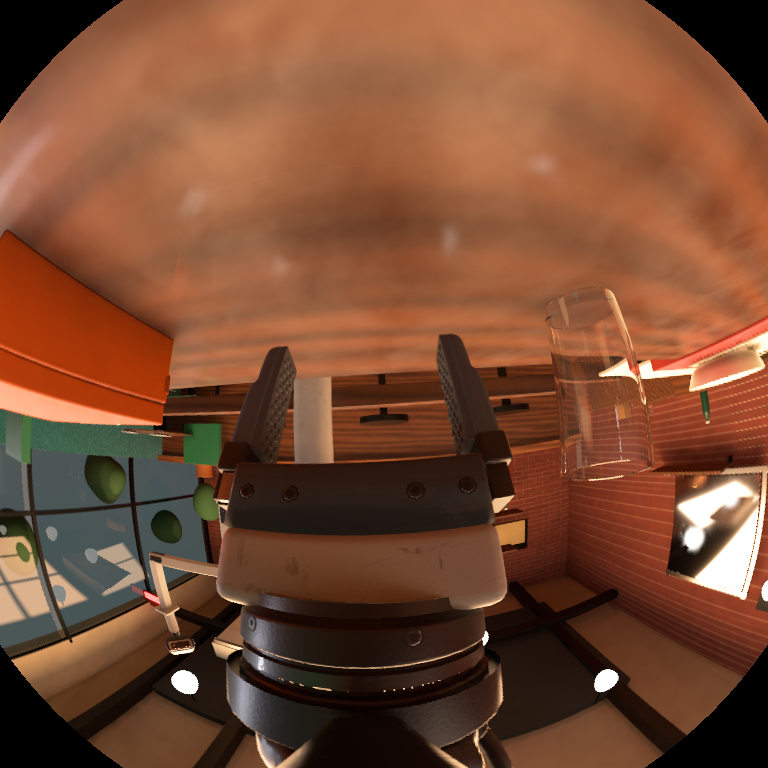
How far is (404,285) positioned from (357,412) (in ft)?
6.929

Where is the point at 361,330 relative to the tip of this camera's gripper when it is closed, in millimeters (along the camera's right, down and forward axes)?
(-5, -19, 45)

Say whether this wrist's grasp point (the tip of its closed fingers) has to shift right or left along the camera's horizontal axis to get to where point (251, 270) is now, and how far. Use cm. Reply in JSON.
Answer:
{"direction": "left", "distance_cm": 4.6}

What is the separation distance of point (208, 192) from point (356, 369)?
206mm

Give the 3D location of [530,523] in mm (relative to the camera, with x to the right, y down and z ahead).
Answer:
(2297, 2187, 3594)

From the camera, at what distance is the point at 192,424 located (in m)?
2.085

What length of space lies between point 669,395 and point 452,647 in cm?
236.4

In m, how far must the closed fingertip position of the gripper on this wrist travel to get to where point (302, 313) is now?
0.045

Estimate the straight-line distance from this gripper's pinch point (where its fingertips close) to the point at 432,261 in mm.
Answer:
52

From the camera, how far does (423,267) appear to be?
112mm

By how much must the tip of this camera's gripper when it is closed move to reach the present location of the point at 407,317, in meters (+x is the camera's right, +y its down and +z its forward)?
(0.023, -0.024, 0.030)

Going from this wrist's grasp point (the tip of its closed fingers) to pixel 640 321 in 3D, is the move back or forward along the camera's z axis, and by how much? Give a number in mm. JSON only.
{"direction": "forward", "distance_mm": 26}

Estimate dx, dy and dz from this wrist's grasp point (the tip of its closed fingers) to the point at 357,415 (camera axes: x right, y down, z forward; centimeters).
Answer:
(-20.1, 26.4, 207.4)

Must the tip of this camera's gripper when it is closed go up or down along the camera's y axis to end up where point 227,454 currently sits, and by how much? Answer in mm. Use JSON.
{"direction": "down", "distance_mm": 38}

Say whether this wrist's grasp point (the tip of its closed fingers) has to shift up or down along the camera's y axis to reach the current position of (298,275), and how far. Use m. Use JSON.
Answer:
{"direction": "up", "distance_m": 0.032}

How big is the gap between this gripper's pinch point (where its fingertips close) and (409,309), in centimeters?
4.1

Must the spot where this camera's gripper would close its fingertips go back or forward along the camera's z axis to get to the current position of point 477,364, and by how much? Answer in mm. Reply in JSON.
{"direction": "forward", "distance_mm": 134}

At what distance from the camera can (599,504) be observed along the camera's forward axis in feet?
9.338

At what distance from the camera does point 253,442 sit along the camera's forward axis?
0.289ft

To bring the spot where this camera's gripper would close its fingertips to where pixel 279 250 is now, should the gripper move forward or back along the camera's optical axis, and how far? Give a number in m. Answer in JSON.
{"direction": "back", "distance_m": 0.036}
